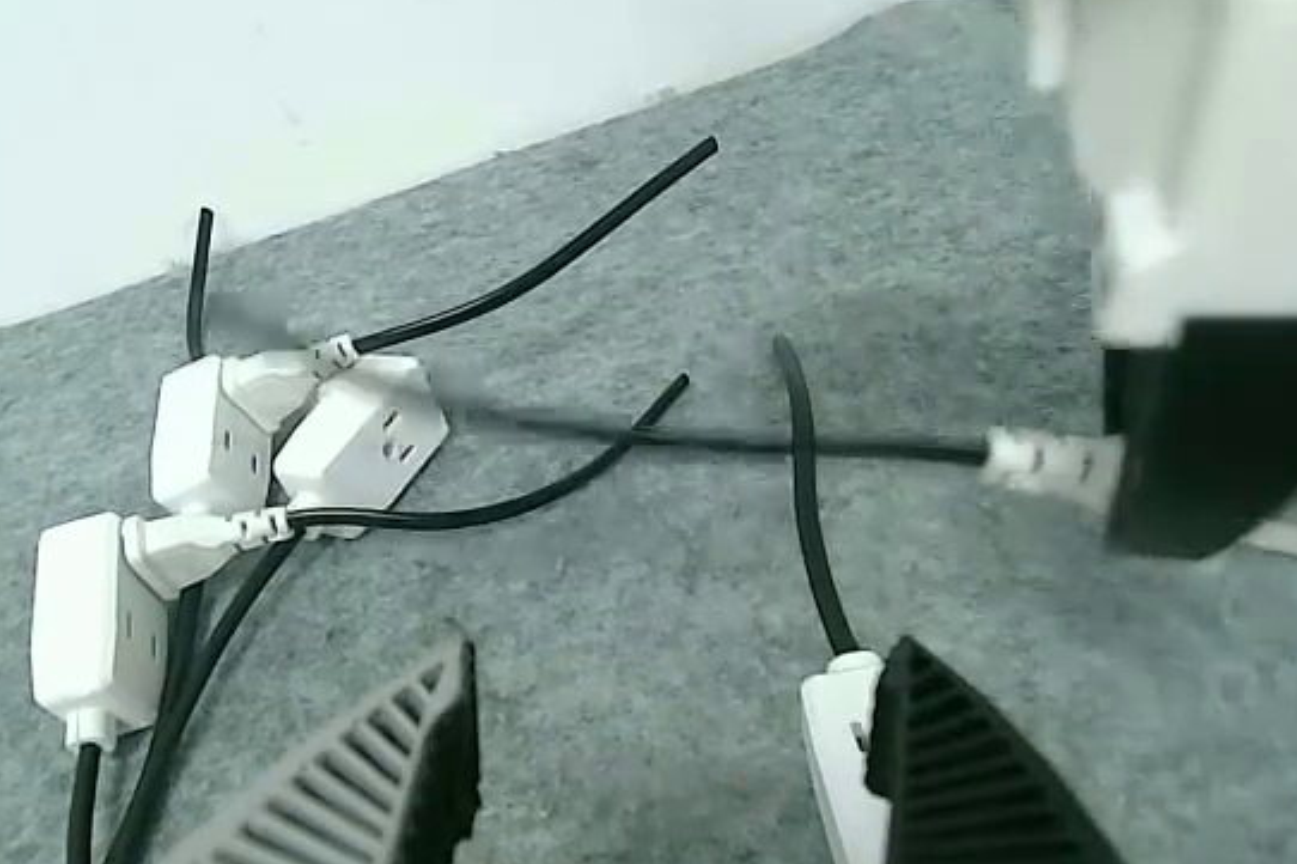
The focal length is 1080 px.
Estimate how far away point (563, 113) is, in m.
0.455
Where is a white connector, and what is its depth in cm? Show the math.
Location: (372, 429)
Edge pixels: (309, 505), (420, 367)
Apparent span = sqrt((420 - 309)^2 + (505 - 367)^2) = 177 px
Real span: about 5.1 cm
Depth = focal length * real span / apparent span = 1080 * 5.1 / 177 = 31.1 cm
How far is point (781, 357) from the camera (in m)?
0.319
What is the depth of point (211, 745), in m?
0.256
